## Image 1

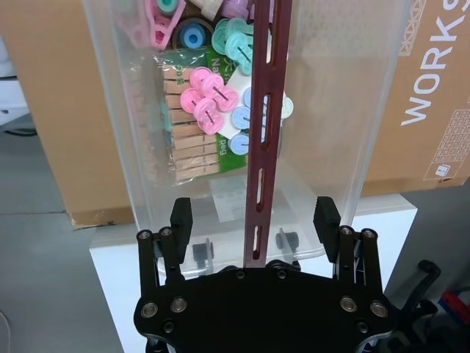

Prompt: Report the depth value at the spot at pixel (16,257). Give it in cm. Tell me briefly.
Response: Maybe 101.8 cm.

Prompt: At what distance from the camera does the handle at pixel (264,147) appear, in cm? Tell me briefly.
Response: The camera is 18.7 cm from the handle at pixel (264,147).

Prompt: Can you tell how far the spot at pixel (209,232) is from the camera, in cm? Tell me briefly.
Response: Its depth is about 29.8 cm.

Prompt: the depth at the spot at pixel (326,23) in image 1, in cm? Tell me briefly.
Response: Close to 30.8 cm.

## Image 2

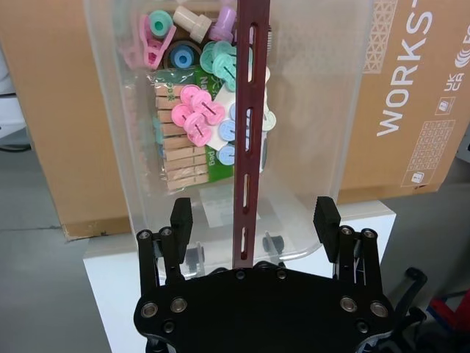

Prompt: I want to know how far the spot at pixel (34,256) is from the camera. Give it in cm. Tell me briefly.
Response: Estimated at 97.8 cm.

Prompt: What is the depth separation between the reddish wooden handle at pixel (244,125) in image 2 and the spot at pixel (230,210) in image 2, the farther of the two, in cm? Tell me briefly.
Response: It's 14.7 cm deeper.

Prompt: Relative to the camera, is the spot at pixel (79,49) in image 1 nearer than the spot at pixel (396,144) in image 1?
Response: yep

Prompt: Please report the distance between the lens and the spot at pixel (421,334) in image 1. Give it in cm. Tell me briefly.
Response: 131.4 cm from the camera.

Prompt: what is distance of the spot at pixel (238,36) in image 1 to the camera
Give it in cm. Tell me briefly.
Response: I'd say 25.7 cm.

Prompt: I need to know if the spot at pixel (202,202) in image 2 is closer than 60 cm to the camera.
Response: yep

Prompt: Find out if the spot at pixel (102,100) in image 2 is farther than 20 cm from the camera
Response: yep

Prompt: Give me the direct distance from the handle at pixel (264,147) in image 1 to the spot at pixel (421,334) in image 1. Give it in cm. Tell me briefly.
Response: ~159.4 cm

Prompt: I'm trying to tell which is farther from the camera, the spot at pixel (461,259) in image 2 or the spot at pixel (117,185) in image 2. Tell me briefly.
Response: the spot at pixel (461,259) in image 2

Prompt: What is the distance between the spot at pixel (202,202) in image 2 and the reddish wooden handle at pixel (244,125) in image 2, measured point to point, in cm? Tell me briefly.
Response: About 18.0 cm.

